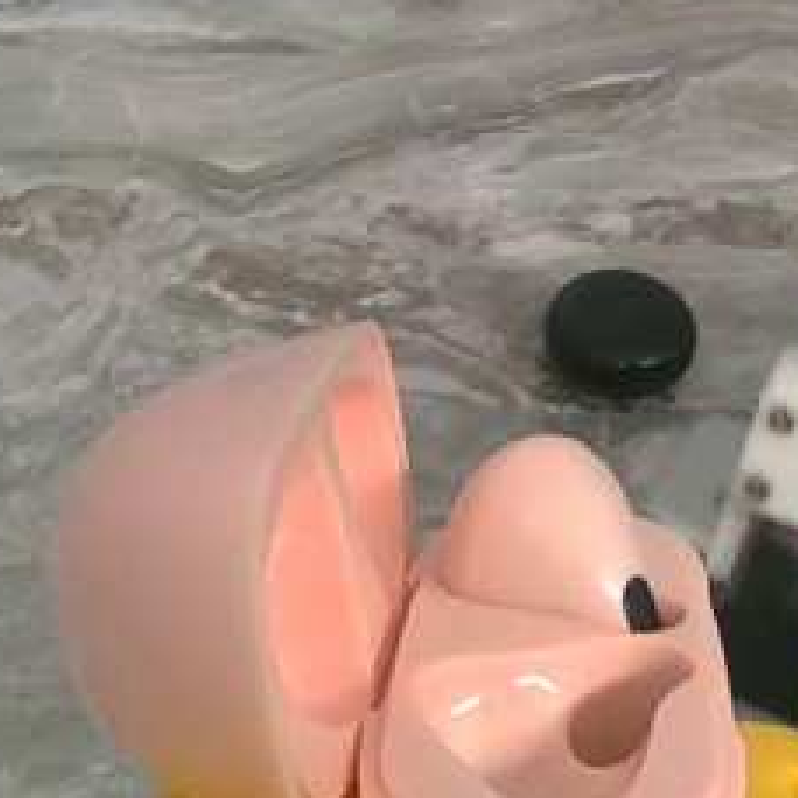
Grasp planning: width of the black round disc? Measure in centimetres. About 4.8 cm
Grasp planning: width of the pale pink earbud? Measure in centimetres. About 1.2 cm
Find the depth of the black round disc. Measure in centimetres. About 43.7 cm
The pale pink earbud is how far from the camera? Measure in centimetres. About 8.8 cm
